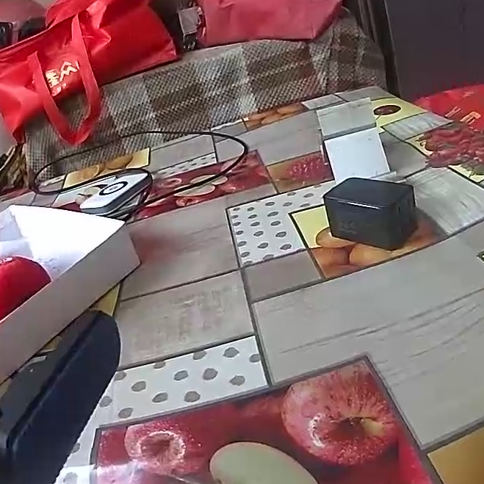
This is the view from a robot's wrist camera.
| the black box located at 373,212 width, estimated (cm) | 4.9 |
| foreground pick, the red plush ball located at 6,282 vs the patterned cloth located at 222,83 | red plush ball |
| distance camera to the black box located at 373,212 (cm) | 32.4 |
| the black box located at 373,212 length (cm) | 7.1 |
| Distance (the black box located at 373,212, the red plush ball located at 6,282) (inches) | 10.6 |
